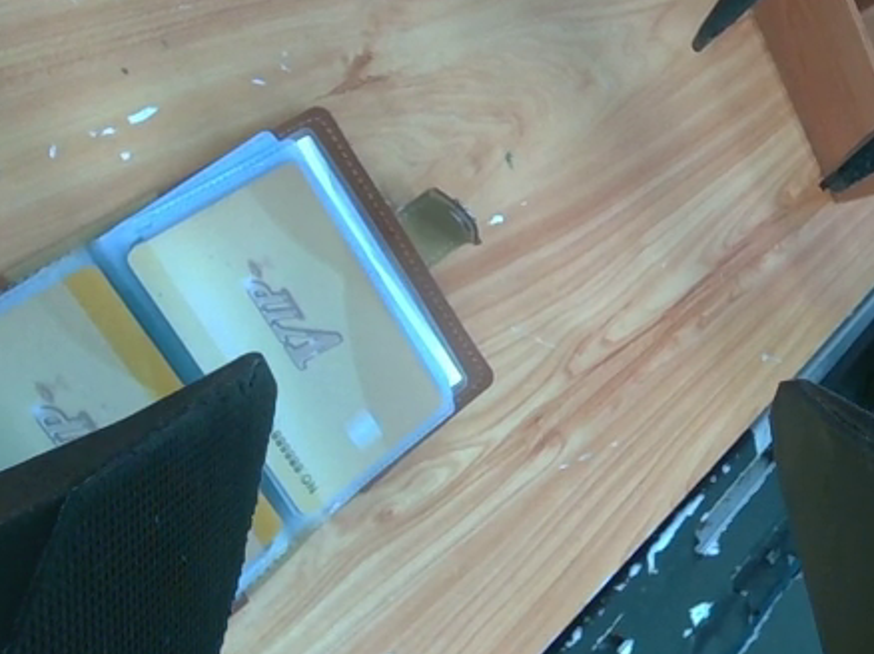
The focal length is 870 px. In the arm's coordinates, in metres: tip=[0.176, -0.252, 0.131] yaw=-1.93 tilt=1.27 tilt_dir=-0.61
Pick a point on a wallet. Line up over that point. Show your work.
Wallet: pixel (266, 264)
Going straight down, the gripper lands at: (244, 447)
Error right in the image ≈ -0.007 m, ignoring height (the point only appears right of the landing spot because of the viewpoint)
Error up in the image ≈ 0.048 m
Image right, in the arm's axes = (cos(yaw), sin(yaw)) = (cos(-1.93), sin(-1.93)) = (-0.352, -0.936)
Image up, in the arm's axes = (-sin(yaw), cos(yaw)) = (0.936, -0.352)
Move = error right × image right + error up × image up = -0.007 × (-0.352, -0.936) + 0.048 × (0.936, -0.352) = (0.047, -0.010) m
Goal = tip + move = (0.176, -0.252) + (0.047, -0.010) = (0.223, -0.262) m
Length of the move = √(0.047² + (-0.010)²) = 0.048 m
Lined up already (within 0.02 m)? 0.048 ≥ 0.02, so no
